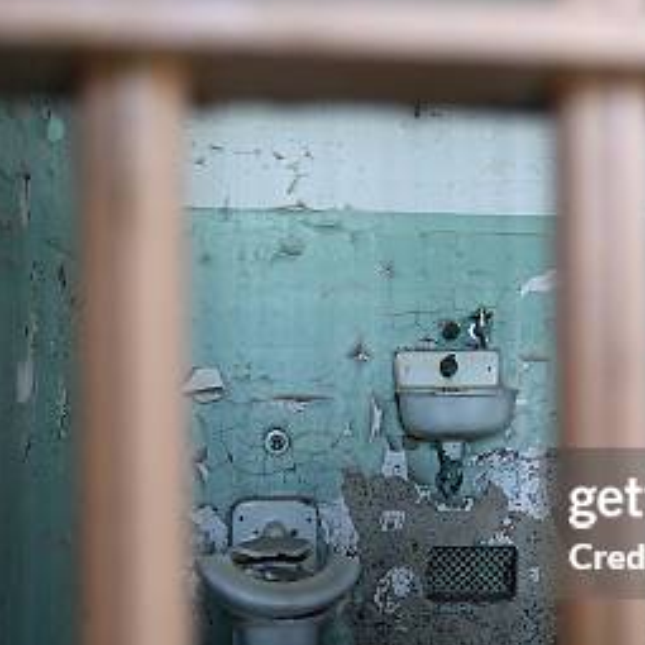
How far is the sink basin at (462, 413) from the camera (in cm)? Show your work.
Edges: (398, 415), (513, 411)
True size ~ 34.9 cm
Size in the image = sqrt((513 - 398)**2 + (415 - 411)**2) = 115 px
Focal length ~ 940 px
Distance = focal length * true size / size in the image = 940 * 34.9 / 115 = 285.3 cm
